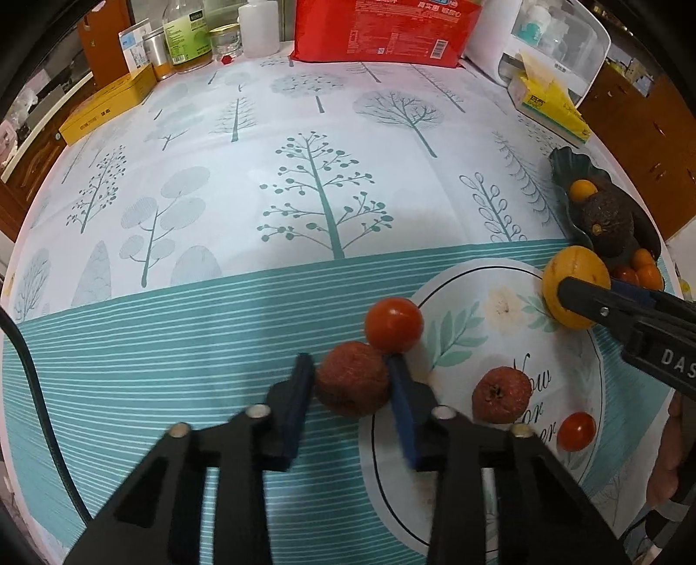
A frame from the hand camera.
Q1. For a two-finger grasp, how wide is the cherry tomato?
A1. 27 millimeters

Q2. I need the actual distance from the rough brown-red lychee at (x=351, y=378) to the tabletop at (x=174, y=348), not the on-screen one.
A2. 98 millimeters

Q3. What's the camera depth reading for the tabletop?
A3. 123 millimeters

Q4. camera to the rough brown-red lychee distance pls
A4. 103 millimeters

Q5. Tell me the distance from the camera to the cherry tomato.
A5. 112 millimeters

